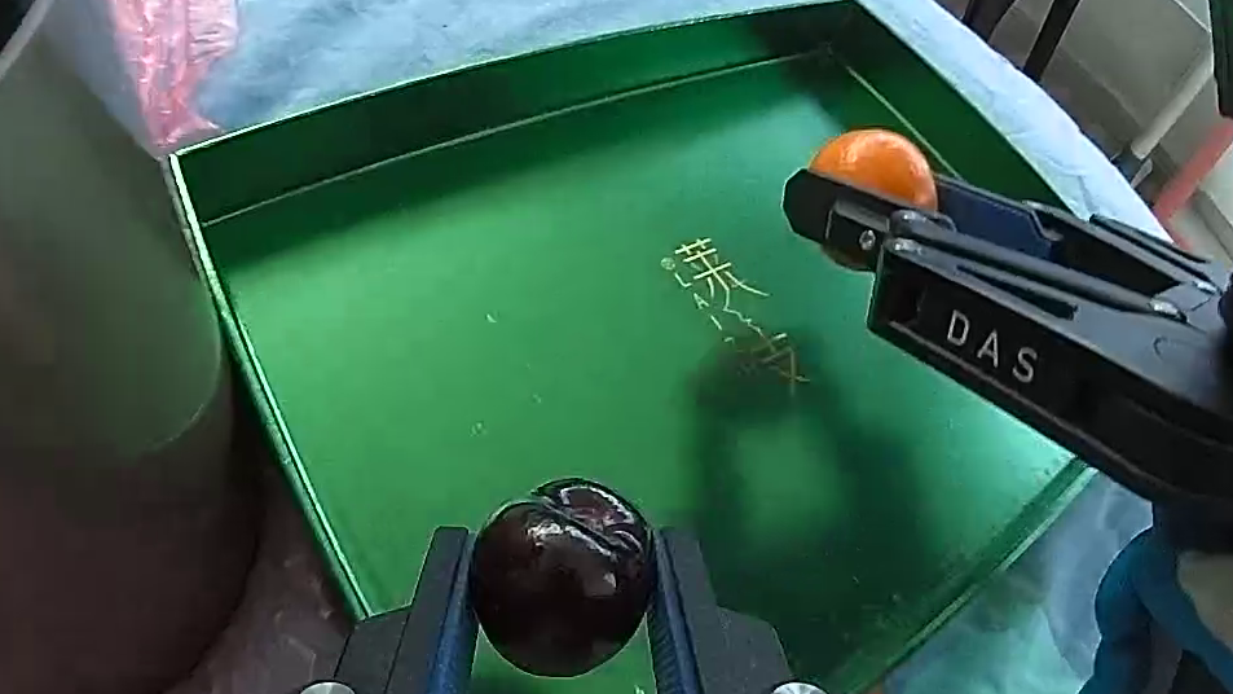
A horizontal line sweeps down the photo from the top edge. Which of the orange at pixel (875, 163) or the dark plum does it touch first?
the orange
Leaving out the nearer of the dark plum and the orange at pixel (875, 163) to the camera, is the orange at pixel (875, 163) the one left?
yes
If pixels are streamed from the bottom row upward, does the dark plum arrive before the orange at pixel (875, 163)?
yes
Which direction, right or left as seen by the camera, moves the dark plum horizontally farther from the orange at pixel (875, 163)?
left
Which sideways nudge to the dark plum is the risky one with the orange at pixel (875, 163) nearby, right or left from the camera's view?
right
